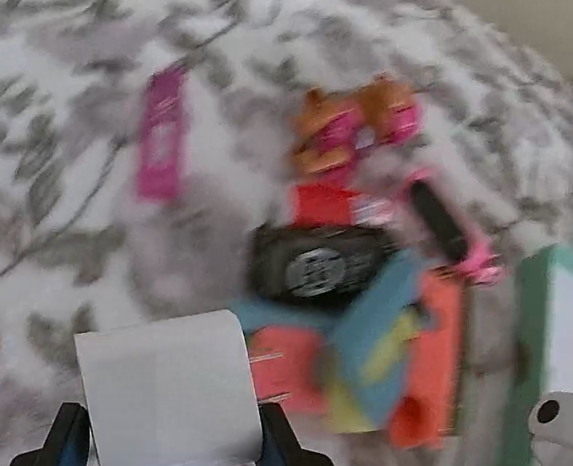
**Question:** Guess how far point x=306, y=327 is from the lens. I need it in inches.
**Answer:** 6.9 in from the camera.

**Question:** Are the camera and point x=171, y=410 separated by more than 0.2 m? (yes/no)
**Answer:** no

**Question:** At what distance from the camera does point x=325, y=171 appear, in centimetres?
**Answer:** That's 22.8 cm.

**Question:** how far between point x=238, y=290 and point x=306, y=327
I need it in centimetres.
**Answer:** Somewhere around 3.9 cm.

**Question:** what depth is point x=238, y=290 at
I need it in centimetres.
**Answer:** It's 19.6 cm away.

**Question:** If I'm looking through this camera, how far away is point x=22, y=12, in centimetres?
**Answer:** Looks like 25.2 cm.

